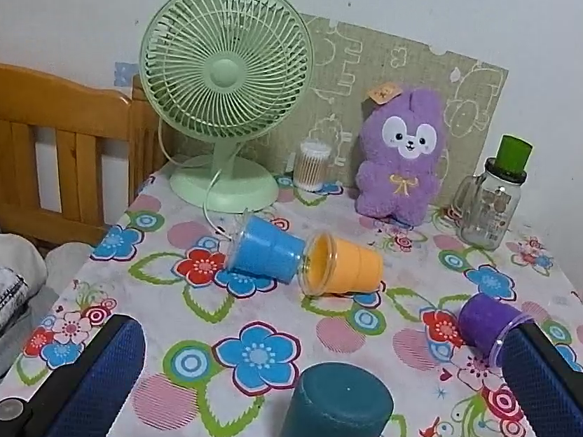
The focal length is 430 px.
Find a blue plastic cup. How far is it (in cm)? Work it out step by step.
Pixel: (263, 248)
Opposite edges: (233, 239), (301, 261)
Apparent size = √((301 - 233)² + (261 - 239)²) = 71 px
Physical size ≈ 8.1 cm
Depth = focal length · physical size / apparent size = 430 · 8.1 / 71 = 49.1 cm
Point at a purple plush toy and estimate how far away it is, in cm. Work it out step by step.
Pixel: (403, 132)
Opposite edges: (393, 217), (407, 92)
Apparent size = √((407 - 393)² + (217 - 92)²) = 126 px
Physical size ≈ 21.0 cm
Depth = focal length · physical size / apparent size = 430 · 21.0 / 126 = 71.7 cm
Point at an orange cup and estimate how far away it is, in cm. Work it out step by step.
Pixel: (333, 267)
Opposite edges: (340, 238), (340, 293)
Apparent size = 293 - 238 = 55 px
Physical size ≈ 6.4 cm
Depth = focal length · physical size / apparent size = 430 · 6.4 / 55 = 50.0 cm
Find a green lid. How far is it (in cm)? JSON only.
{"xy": [512, 153], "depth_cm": 62.7}
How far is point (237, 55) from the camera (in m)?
0.487
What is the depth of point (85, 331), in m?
0.363
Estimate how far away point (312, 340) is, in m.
0.432
